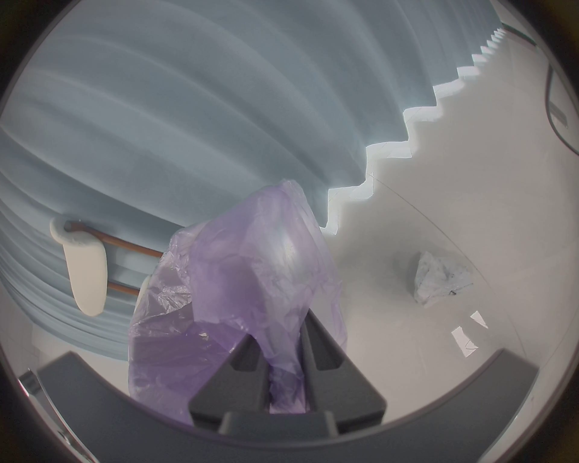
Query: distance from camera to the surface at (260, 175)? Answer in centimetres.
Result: 31 cm, roughly.
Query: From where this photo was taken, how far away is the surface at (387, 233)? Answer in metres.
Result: Depth: 0.37 m.
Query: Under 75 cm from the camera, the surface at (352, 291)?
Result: Yes
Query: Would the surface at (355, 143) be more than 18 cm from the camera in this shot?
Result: Yes
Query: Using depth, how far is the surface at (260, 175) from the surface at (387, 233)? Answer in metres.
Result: Straight line: 0.34 m.
